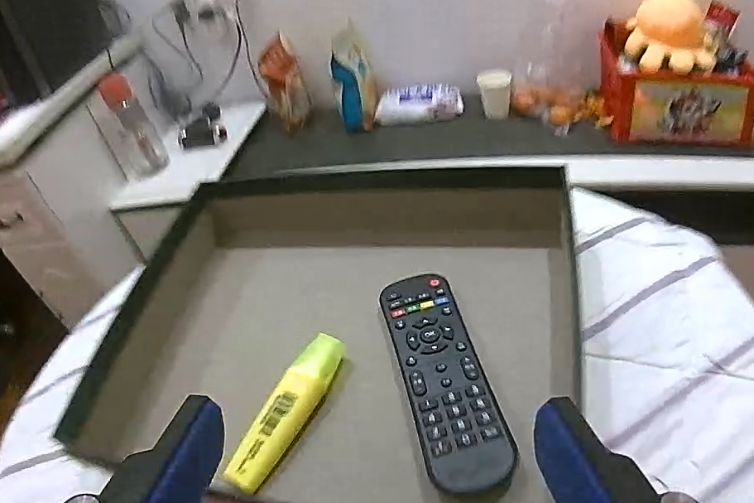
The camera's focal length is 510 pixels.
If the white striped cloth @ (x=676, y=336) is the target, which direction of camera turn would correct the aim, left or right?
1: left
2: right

2

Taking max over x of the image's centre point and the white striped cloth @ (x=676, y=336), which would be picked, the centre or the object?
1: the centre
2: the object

2

